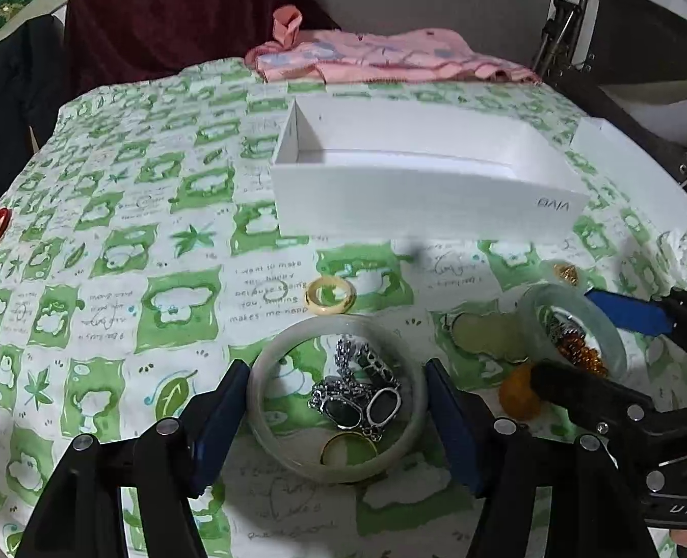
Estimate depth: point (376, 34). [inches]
23.7 in
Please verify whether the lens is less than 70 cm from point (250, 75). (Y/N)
Y
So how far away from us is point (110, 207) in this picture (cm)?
18.6 cm
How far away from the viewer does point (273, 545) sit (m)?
0.079 m
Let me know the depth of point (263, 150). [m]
0.226 m
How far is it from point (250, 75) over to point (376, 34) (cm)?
46.0 cm
